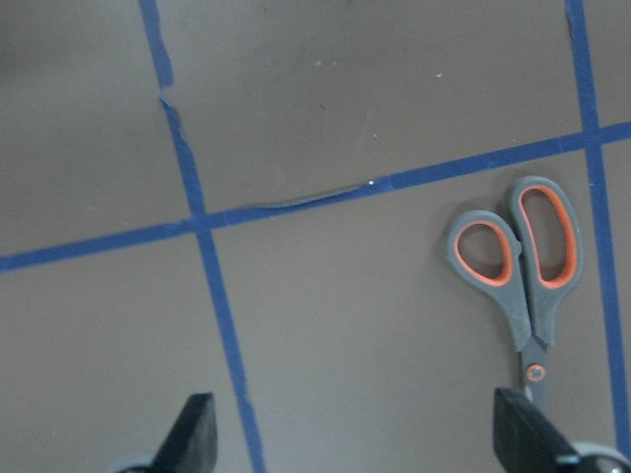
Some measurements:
Relative to the gripper, the scissors at pixel x=528, y=298 is on the right.
To be level with the scissors at pixel x=528, y=298, the gripper must still advance 12.6 cm.
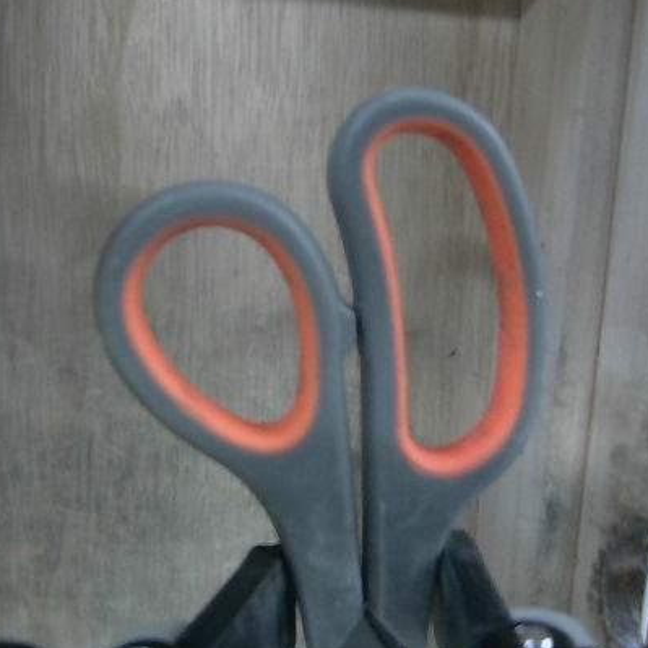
Relative to the gripper, the handle at pixel x=421, y=484 is on the right.
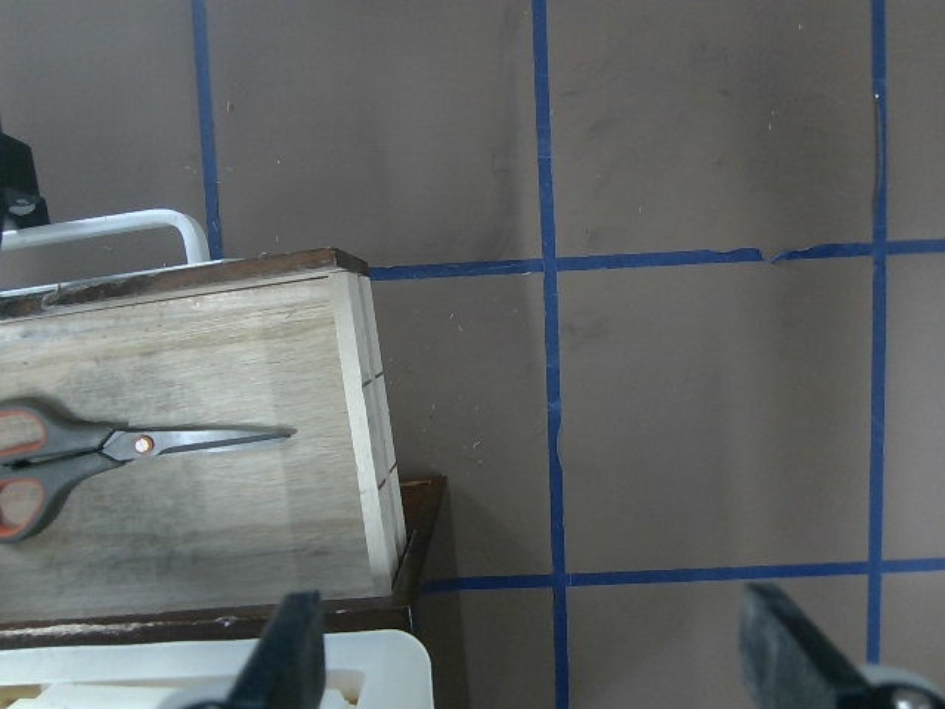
Relative to the gripper, the scissors at pixel x=50, y=449 is on the left.
